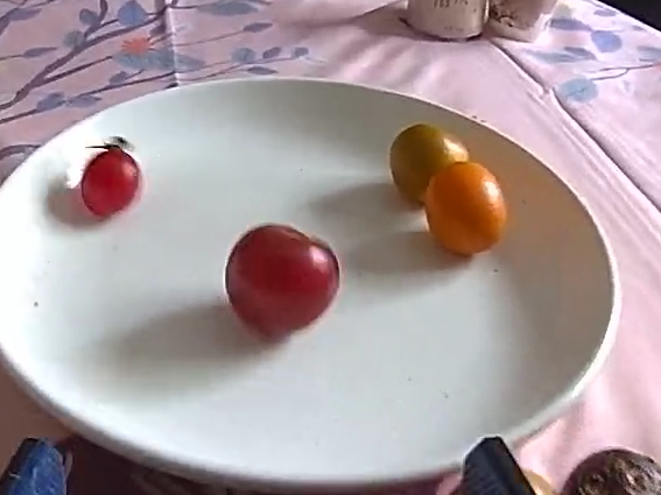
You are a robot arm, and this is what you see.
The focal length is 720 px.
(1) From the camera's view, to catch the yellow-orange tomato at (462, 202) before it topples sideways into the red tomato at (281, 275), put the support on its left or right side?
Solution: left
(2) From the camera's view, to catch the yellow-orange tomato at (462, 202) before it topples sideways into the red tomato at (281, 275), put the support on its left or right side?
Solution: left
